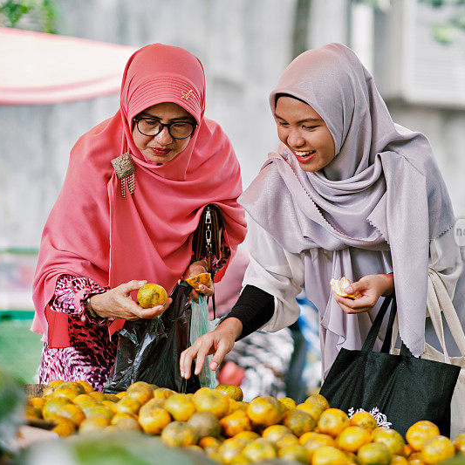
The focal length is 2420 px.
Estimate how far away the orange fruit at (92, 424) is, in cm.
416.5
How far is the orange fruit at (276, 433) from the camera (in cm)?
418.8
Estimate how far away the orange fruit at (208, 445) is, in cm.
414.5
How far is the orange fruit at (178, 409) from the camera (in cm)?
421.4
